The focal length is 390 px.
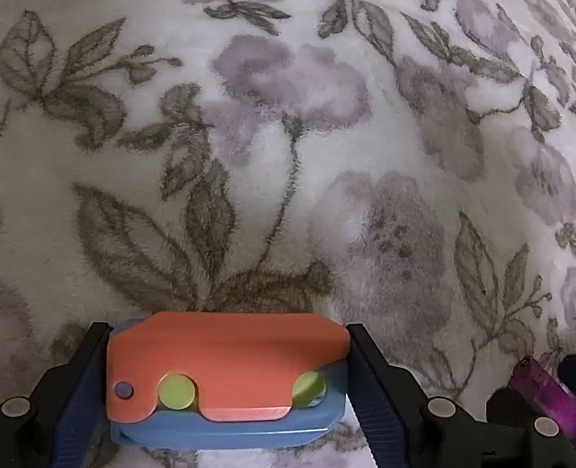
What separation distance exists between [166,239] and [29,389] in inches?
2.72

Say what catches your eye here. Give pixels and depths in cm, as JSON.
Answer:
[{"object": "fuzzy floral blanket", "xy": [162, 78], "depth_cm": 13.3}, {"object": "flat orange-and-blue plastic toy", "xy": [226, 387], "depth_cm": 9.5}]

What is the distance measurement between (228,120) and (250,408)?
9.7 cm

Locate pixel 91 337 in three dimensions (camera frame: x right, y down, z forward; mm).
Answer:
(-52, 29, 94)

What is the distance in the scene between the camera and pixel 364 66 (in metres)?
0.163

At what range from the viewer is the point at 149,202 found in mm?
123

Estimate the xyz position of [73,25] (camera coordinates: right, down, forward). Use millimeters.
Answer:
(-84, -86, 126)

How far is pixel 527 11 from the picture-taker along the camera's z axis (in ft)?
0.776

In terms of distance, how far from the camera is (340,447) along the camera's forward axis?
127 mm

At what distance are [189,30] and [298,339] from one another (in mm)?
124

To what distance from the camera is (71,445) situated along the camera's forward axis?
0.068m

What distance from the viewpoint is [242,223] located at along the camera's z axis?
0.431 ft

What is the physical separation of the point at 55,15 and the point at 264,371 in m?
0.158

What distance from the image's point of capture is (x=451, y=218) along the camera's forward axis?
6.33 inches

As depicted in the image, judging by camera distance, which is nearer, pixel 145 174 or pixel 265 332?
pixel 265 332

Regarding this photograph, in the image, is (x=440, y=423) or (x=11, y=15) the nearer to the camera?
(x=440, y=423)

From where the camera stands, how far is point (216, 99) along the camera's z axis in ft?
0.451

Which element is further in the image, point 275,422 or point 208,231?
point 208,231
